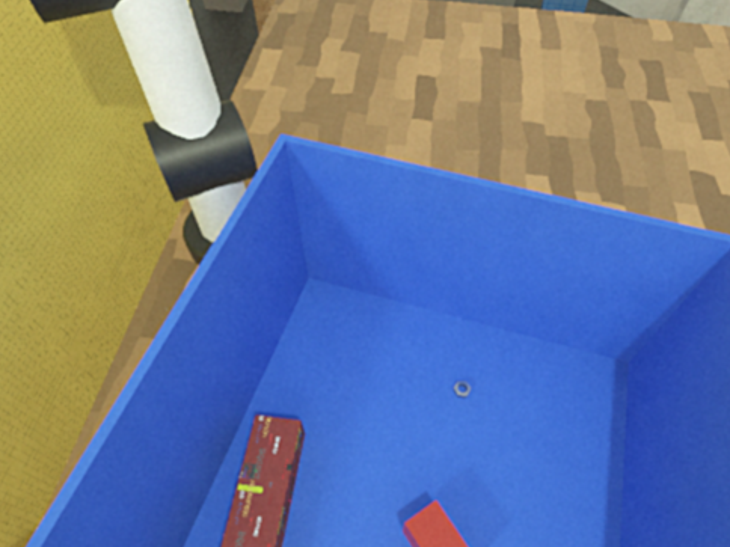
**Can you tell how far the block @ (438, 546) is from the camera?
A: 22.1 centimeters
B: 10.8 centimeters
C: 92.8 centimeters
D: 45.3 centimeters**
D

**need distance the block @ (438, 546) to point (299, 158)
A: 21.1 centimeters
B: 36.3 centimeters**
B

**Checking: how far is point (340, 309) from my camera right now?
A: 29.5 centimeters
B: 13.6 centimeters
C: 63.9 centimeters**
C

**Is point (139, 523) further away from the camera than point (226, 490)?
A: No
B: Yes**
A

